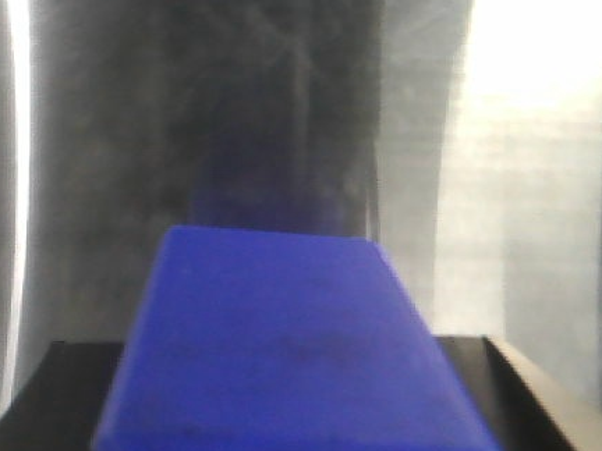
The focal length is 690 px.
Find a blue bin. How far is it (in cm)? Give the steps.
Position in the image: (290, 416)
Endpoints: (110, 391), (464, 391)
Span in pixels = 464 − 110 = 354 px
True span ≈ 3.5 cm
Depth = focal length × true span ÷ span in pixels = 690 × 3.5 ÷ 354 = 6.8 cm
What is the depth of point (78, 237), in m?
0.17
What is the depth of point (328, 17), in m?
0.16
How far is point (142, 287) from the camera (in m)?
0.17
